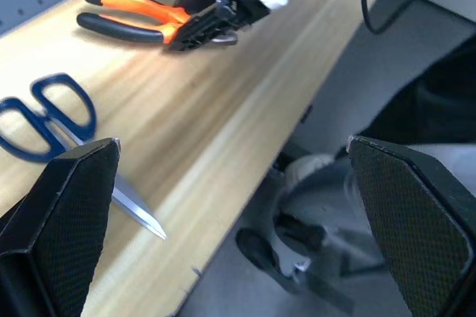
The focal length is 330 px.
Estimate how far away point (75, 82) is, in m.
0.31
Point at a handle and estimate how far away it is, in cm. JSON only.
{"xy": [8, 104], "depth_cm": 28.5}
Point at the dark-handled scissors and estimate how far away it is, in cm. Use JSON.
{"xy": [125, 196], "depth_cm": 25.3}
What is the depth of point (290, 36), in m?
0.40
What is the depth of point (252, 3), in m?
0.28
